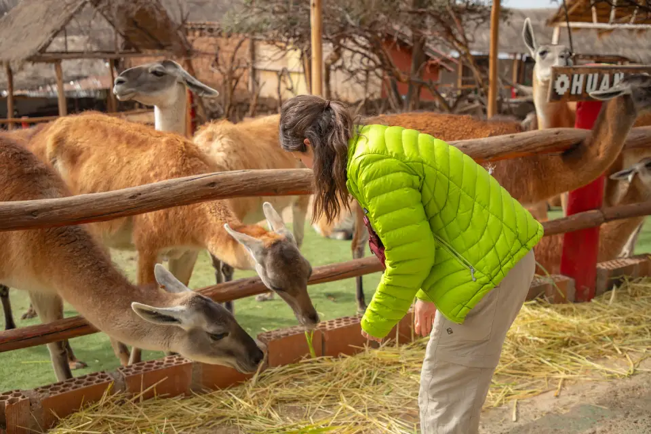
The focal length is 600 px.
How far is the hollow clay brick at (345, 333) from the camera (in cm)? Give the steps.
Edges: (322, 341), (366, 341)
Actual span ≈ 30.2 cm
Apparent span = 366 − 322 = 44 px
Depth = focal length × actual span ÷ apparent span = 600 × 30.2 ÷ 44 = 411.8 cm
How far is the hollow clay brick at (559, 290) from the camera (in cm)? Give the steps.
Edges: (560, 274), (560, 303)
Actual span ≈ 23.2 cm
Apparent span = 303 − 274 = 29 px
Depth = focal length × actual span ÷ apparent span = 600 × 23.2 ÷ 29 = 480.0 cm
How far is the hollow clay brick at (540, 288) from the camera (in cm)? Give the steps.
Edges: (529, 287), (551, 287)
Actual span ≈ 17.6 cm
Apparent span = 551 − 529 = 22 px
Depth = focal length × actual span ÷ apparent span = 600 × 17.6 ÷ 22 = 480.0 cm
